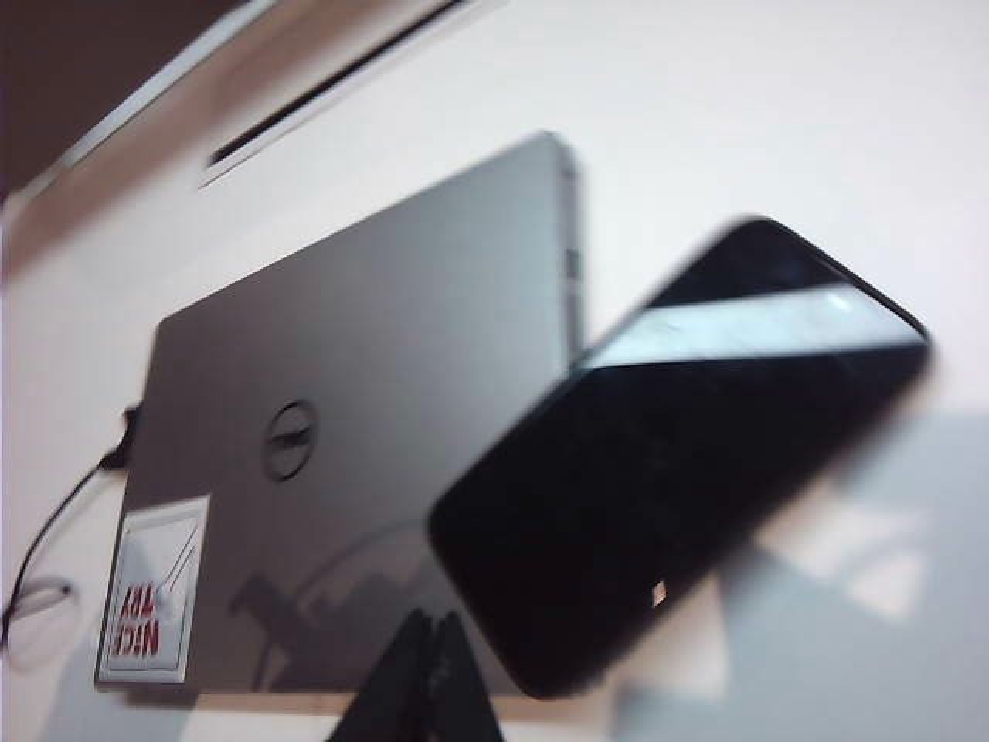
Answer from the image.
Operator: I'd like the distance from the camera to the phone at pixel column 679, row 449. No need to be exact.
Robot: About 22 cm from the camera.
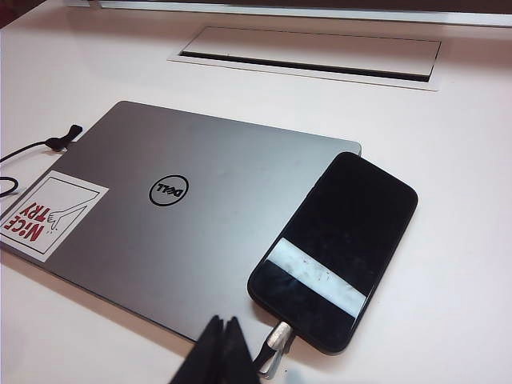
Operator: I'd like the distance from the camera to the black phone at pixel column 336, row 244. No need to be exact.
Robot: About 28 cm from the camera.
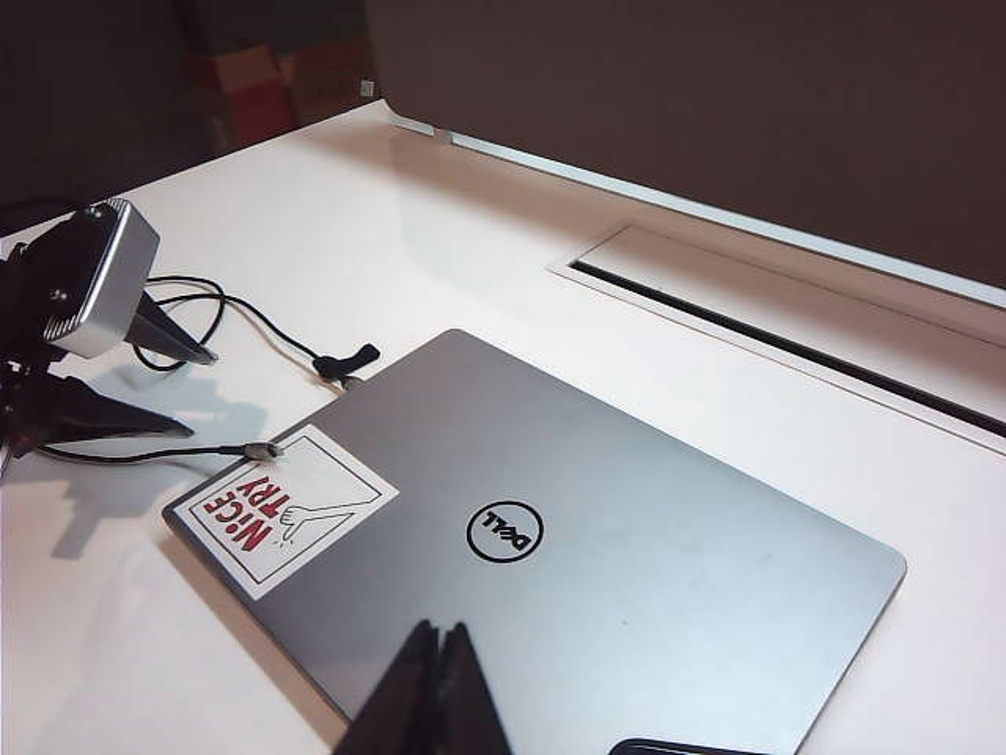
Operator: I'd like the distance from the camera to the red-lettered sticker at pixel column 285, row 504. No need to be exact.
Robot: About 40 cm from the camera.
